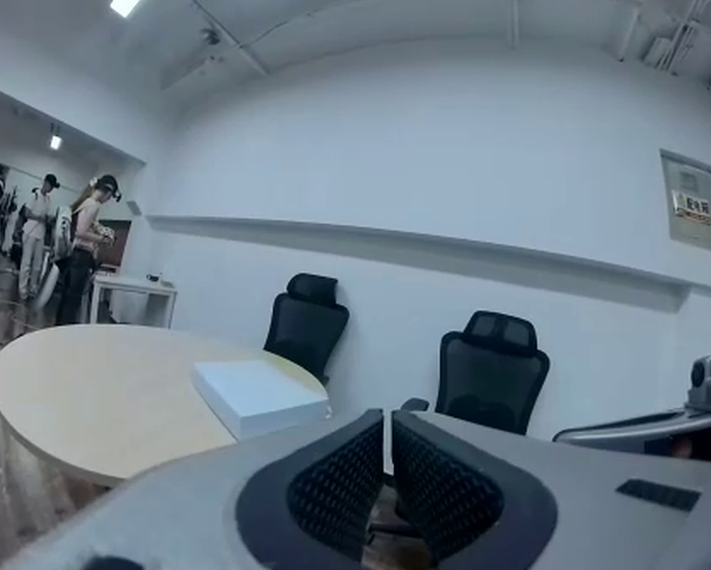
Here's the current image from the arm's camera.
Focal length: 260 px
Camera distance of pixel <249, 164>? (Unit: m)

1.981 m.

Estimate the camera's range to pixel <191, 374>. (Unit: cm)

Roughly 65.5 cm from the viewpoint.

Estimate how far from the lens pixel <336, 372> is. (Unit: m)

I'd estimate 1.527 m.

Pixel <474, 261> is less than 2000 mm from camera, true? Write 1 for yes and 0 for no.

1

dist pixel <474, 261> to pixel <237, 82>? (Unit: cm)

Approximately 314.3 cm.

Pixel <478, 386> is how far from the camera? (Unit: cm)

106.9 cm from the camera.

